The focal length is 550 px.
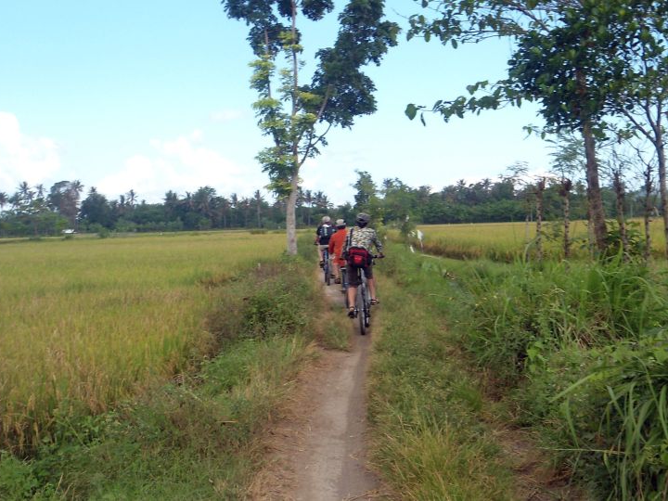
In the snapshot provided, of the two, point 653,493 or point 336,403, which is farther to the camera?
point 336,403

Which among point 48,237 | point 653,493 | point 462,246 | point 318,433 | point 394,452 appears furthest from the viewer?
point 48,237

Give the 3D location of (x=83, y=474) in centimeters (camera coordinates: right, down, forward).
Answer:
(-166, 149, 358)

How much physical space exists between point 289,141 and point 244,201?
6375cm

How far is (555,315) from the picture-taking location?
5058mm

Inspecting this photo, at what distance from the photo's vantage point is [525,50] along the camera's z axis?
5.00 meters

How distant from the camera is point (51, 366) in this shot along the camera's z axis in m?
4.74

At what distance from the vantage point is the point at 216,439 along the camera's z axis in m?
3.96

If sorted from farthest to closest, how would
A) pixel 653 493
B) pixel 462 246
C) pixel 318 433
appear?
pixel 462 246, pixel 318 433, pixel 653 493

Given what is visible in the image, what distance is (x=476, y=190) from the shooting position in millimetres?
42006

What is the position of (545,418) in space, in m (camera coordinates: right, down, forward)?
(1.44, 1.15, 3.90)

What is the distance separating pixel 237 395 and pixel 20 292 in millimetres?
8043

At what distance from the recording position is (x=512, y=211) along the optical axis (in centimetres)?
2530

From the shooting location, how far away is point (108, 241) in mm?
44464

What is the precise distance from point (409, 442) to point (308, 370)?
247 cm

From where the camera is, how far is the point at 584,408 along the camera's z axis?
332cm

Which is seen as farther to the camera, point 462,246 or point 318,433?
point 462,246

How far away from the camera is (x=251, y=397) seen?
4.54 m

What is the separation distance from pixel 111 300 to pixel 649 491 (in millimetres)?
8049

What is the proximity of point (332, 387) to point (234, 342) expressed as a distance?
177 centimetres

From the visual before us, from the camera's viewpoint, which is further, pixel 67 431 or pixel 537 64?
pixel 537 64

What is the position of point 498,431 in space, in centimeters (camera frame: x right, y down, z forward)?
(121, 134, 419)

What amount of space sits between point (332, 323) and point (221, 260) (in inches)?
393
